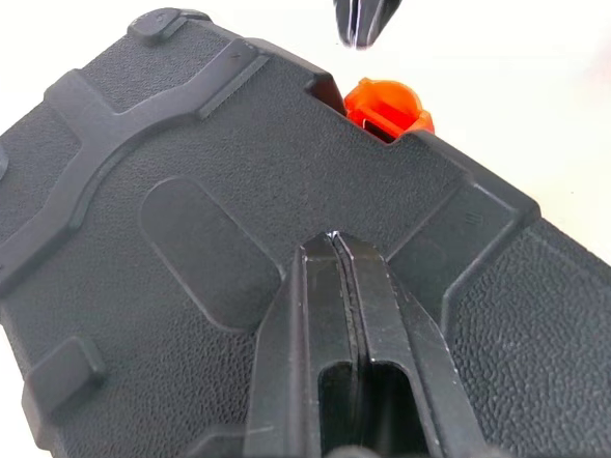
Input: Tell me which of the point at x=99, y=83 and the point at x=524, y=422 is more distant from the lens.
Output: point at x=99, y=83
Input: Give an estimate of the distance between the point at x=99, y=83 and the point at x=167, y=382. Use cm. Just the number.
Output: 13.2
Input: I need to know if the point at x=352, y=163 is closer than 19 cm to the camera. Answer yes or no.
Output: Yes
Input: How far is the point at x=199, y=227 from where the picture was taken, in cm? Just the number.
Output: 11.6
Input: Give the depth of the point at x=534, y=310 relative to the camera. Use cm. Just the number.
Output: 9.3
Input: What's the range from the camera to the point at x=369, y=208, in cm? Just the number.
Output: 10.7
